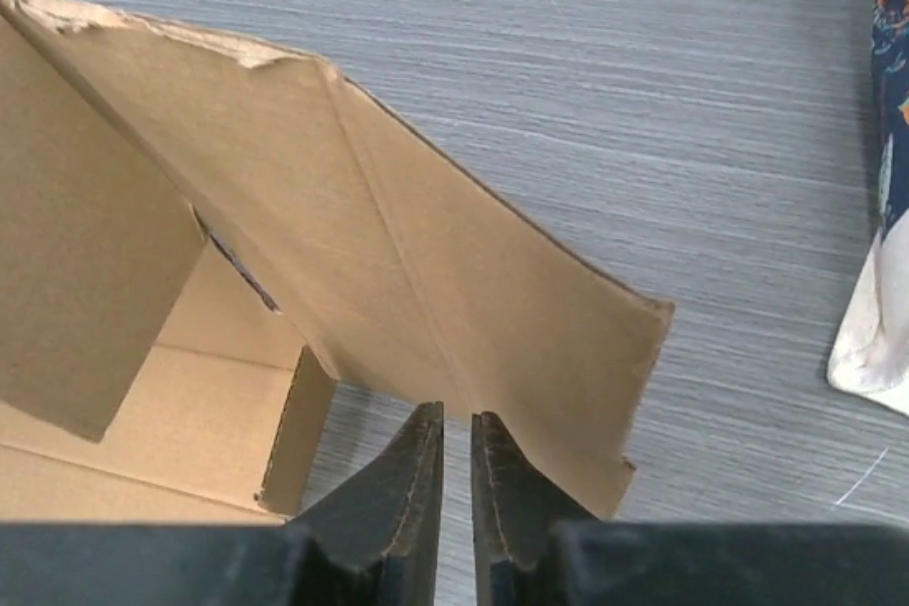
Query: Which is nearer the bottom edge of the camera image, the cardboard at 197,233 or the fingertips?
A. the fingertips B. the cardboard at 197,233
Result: A. the fingertips
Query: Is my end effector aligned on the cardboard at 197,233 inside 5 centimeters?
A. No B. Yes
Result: A. No
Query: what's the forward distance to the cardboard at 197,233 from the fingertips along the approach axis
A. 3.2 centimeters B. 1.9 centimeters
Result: A. 3.2 centimeters
